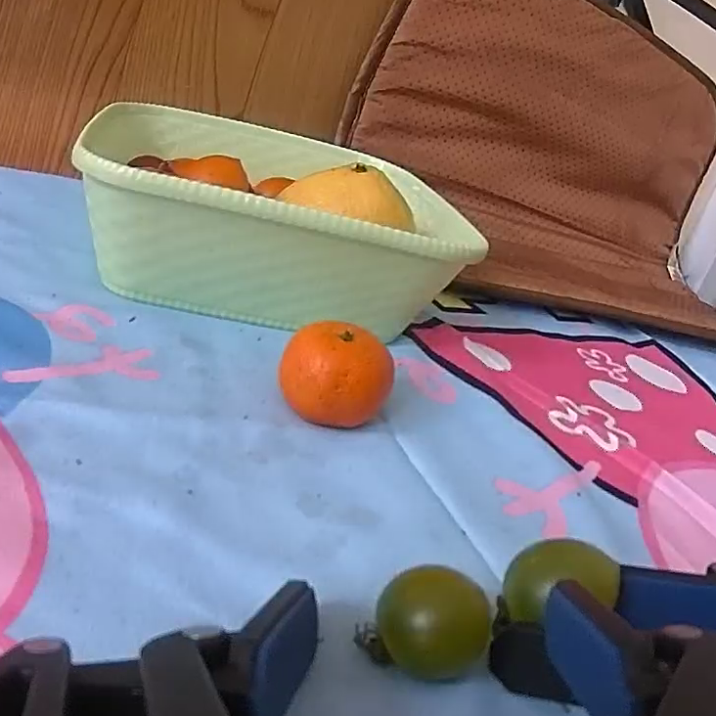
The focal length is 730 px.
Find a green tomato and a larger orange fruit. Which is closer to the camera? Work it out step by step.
Green tomato: pixel (432, 610), depth ≈ 16.0 cm
Larger orange fruit: pixel (335, 372), depth ≈ 23.0 cm
Depths: 16.0 < 23.0
Answer: green tomato
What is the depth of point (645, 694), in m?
0.100
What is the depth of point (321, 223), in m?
0.253
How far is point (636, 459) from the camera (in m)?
0.306
